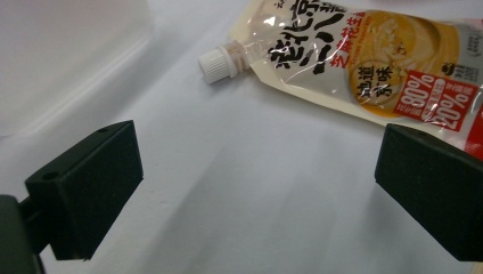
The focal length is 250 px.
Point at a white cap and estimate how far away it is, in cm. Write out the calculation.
Pixel: (217, 65)
Edges: (203, 71), (231, 59)
Span in the image = √((231 - 203)² + (71 - 59)²) = 30 px
Physical span ≈ 1.8 cm
Distance from the camera = focal length · physical span / span in the image = 250 · 1.8 / 30 = 15.0 cm
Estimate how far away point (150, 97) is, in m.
0.157
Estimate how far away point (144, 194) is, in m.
0.127
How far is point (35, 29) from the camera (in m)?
0.127
